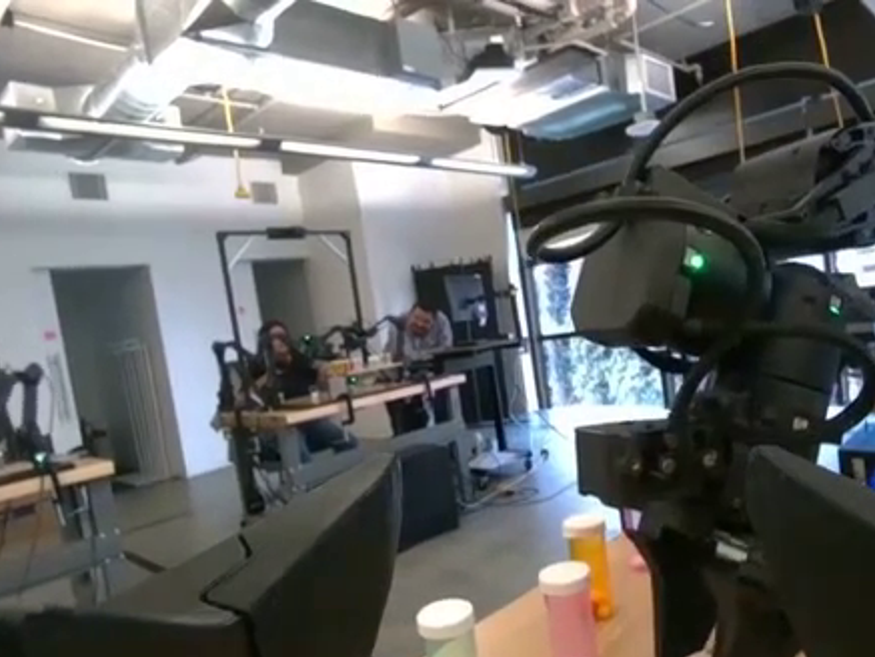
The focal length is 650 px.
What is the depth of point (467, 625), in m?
0.30
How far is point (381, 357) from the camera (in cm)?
388.7
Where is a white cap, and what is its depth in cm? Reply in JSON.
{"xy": [447, 617], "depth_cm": 30.2}
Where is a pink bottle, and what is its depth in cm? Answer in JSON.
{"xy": [567, 577], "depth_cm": 33.3}
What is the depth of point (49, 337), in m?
4.70
